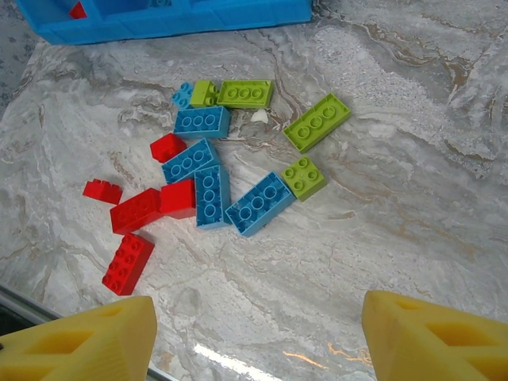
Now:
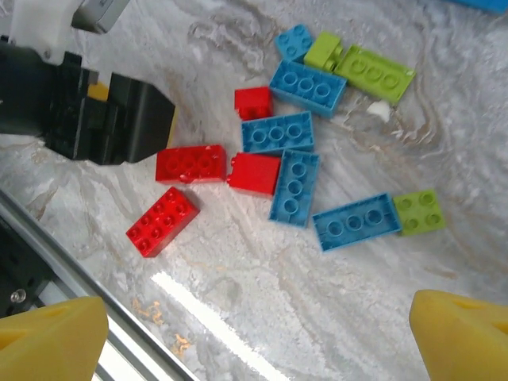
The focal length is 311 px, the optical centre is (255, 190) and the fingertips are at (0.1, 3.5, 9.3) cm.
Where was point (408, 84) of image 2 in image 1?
[270, 90]
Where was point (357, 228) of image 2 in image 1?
[261, 206]
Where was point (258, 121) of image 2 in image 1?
[172, 159]
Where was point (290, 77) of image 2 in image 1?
[186, 120]
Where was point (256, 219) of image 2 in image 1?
[196, 233]
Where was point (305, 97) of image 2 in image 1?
[200, 129]
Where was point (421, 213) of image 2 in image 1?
[303, 175]
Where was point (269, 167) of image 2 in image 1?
[184, 188]
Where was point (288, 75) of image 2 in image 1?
[184, 119]
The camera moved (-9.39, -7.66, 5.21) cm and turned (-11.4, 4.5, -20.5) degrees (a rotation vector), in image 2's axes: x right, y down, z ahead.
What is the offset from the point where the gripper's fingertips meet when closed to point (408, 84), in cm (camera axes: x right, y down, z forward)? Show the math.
Match in image 1: (270, 90)
Lens distortion: small
Corrected for the turn = (270, 90) rotated by (11.4, -4.5, 20.5) degrees = (295, 27)
Shift in x = 295 - 408 = -113 px
Pixels from centre = 295 - 255 = 40 px
Depth = (focal length * move right - pixels from centre * move ahead) / shift = (311 * (-9.39) - 40 * 5.21) / (-113) = (-2920.29 - 208.4) / (-113) = -3128.69 / (-113) = 27.7 cm
Right of the camera: about 13.8 cm
Down from the camera: about -9.6 cm
Offset = (right, down, depth) - fingertips = (13.8, -9.6, 27.7) - (0.1, 3.5, 9.3) = (13.7, -13.1, 18.4) cm
Is that point where the fingertips would close? no
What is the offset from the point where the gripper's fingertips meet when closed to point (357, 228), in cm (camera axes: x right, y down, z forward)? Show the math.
Match in image 1: (261, 206)
Lens distortion: small
Corrected for the turn = (261, 206) rotated by (11.4, -4.5, 20.5) degrees = (242, 142)
Shift in x = 242 - 357 = -115 px
Pixels from centre = 242 - 255 = -13 px
Depth = (focal length * move right - pixels from centre * move ahead) / shift = (311 * (-9.39) - (-13) * 5.21) / (-115) = (-2920.29 - (-67.73)) / (-115) = -2852.56 / (-115) = 24.8 cm
Right of the camera = (x - centre x) * depth / focal length = (357 - 255) * 24.8 / 311 = 8.1 cm
Down from the camera = (y - centre y) * depth / focal length = (228 - 190) * 24.8 / 311 = 3.0 cm
Offset = (right, down, depth) - fingertips = (8.1, 3.0, 24.8) - (0.1, 3.5, 9.3) = (8.0, -0.5, 15.5) cm
Is that point where the fingertips would close? no
